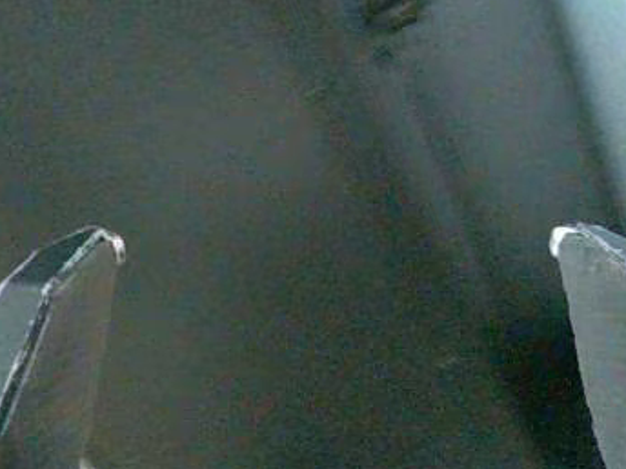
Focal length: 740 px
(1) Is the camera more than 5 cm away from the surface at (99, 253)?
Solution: yes
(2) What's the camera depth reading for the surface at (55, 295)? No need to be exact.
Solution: ~8 cm
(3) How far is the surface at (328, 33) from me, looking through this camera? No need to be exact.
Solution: ~26 cm
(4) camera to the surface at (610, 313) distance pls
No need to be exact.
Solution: ~10 cm
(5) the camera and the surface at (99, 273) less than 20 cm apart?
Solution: yes
